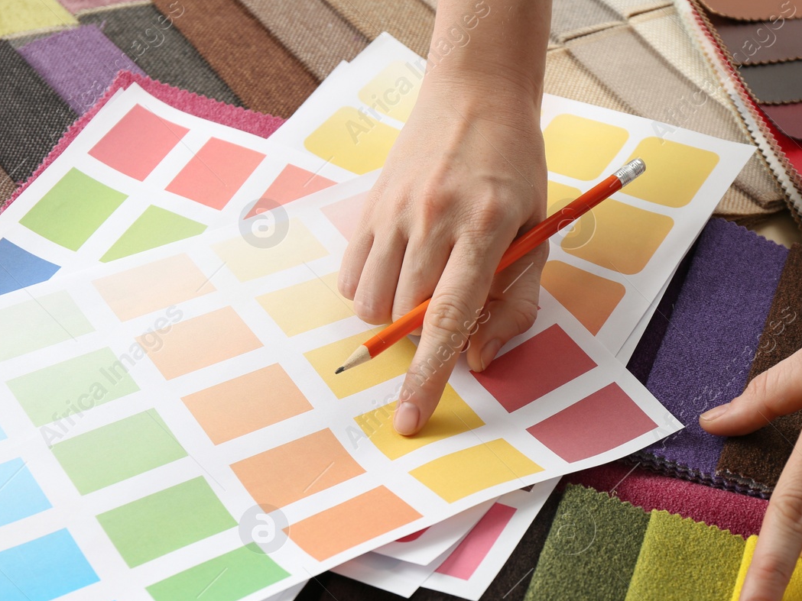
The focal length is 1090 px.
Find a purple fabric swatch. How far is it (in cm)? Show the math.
Location: (712, 338)
Opposite edges: (673, 470), (745, 228)
Size in the image = sqrt((745 - 673)^2 + (470 - 228)^2) = 252 px
Real size: about 12.4 cm
Depth = focal length * real size / size in the image = 1090 * 12.4 / 252 = 53.6 cm
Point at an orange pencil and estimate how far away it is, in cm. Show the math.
Location: (507, 259)
Opposite edges: (336, 372), (644, 164)
Size in the image = sqrt((644 - 336)^2 + (372 - 164)^2) = 372 px
Real size: about 18.0 cm
Depth = focal length * real size / size in the image = 1090 * 18.0 / 372 = 52.7 cm
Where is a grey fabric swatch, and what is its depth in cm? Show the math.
Location: (160, 48)
Opposite edges: (93, 10), (241, 104)
Size in the image = sqrt((241 - 93)^2 + (104 - 10)^2) = 175 px
Real size: about 10.7 cm
Depth = focal length * real size / size in the image = 1090 * 10.7 / 175 = 66.6 cm
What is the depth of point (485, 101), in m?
0.550
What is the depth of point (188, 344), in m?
0.514
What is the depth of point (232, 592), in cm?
43.8
